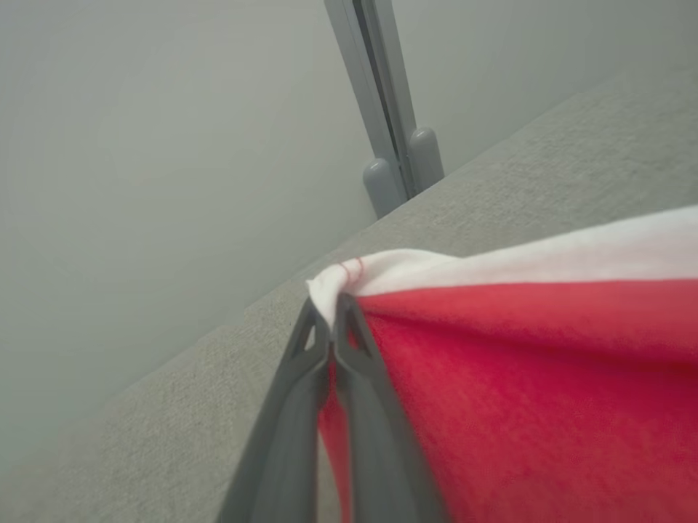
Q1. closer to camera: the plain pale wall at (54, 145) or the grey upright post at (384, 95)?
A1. The plain pale wall

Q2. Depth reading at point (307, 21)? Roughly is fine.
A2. 33 centimeters

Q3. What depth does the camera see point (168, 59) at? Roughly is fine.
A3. 30 centimeters

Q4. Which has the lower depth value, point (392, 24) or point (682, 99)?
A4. Point (682, 99)

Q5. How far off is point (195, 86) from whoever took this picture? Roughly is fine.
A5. 32 centimeters

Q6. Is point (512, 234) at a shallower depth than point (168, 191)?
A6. Yes

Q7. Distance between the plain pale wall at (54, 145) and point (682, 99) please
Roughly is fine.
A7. 45 centimeters

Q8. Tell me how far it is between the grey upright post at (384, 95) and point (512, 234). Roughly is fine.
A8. 30 centimeters

